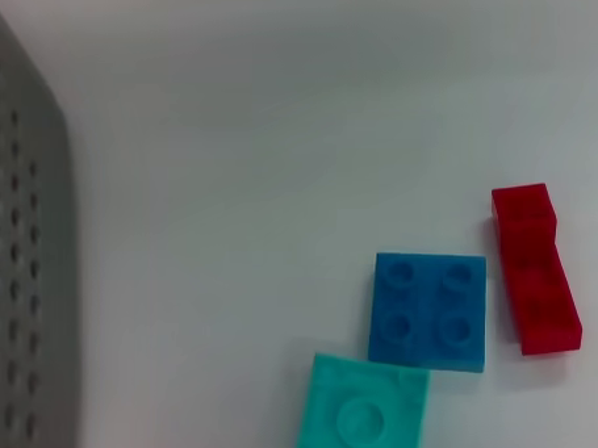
viewer distance to pixel <593, 99>: 25.1 cm
pixel <270, 401> camera distance: 22.6 cm
pixel <331, 221> depth from viewpoint: 24.7 cm
pixel <543, 24> depth value: 26.6 cm
measured depth of pixel <443, 25>: 27.3 cm
pixel <358, 135> observed depth: 25.9 cm
